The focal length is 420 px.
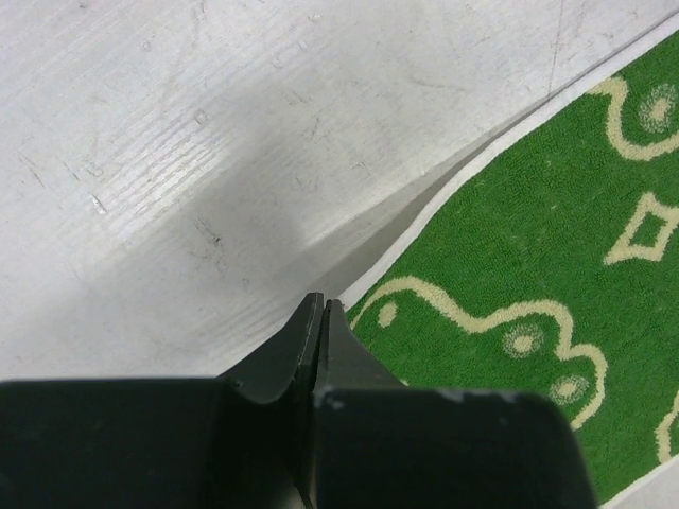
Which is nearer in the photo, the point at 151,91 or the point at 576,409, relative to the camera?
the point at 151,91

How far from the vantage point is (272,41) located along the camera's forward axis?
150 millimetres

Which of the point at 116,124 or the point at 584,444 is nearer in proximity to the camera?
the point at 116,124

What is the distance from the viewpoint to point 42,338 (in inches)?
6.57

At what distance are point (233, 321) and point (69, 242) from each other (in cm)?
7.0

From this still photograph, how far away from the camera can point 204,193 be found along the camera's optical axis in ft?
0.532

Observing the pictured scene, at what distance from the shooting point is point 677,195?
0.196 meters

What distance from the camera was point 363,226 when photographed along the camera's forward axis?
0.585 feet

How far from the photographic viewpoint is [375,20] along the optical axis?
154 millimetres

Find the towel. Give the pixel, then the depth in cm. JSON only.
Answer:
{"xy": [530, 244], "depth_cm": 19.0}

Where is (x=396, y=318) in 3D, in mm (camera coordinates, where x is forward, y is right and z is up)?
(188, 26, -27)

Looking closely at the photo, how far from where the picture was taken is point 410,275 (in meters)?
0.183

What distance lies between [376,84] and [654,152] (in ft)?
0.438

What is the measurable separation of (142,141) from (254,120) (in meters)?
0.041

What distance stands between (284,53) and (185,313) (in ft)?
0.362

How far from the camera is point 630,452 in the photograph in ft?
0.797

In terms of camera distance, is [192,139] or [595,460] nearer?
[192,139]

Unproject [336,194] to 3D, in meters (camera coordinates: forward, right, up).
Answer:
(0.172, 0.000, 0.027)
